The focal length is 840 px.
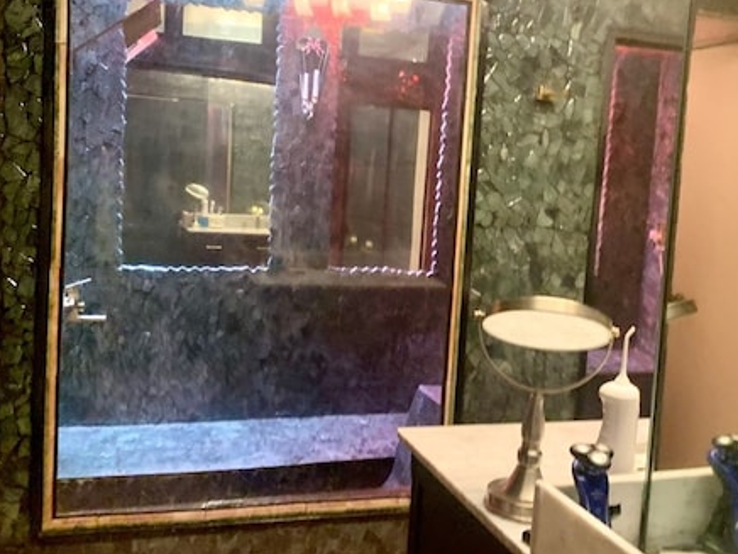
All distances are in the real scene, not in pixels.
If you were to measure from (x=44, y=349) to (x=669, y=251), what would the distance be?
73.2 inches

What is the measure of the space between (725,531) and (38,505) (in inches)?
79.1

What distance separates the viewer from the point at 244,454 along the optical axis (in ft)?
12.1

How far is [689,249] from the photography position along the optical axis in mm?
1252

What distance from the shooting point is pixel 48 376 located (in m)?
2.48

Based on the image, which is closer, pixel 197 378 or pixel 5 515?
pixel 5 515

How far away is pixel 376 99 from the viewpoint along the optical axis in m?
4.01

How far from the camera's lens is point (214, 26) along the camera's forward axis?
12.4 feet

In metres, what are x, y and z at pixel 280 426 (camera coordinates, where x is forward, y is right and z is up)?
(4.04, -0.43, -0.72)

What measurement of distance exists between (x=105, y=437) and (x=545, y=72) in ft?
7.90

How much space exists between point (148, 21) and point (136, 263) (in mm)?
1074

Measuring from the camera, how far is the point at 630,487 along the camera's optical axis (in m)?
1.29

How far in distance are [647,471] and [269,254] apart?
2.90 m

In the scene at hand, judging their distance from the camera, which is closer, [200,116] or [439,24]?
[439,24]

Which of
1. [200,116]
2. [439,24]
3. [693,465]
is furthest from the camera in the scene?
[200,116]

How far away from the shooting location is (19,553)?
2.52 m

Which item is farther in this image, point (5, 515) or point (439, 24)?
point (439, 24)

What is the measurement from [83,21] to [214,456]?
188 cm

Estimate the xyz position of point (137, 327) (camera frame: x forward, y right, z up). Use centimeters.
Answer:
(389, -106, -23)

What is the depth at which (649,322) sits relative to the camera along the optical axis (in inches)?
142

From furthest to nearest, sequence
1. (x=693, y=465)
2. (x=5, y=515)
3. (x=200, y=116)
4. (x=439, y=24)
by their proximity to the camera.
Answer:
(x=200, y=116)
(x=439, y=24)
(x=5, y=515)
(x=693, y=465)

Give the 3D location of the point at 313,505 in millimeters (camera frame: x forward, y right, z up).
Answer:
(2766, -180, -751)

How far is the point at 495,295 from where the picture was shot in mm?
2855
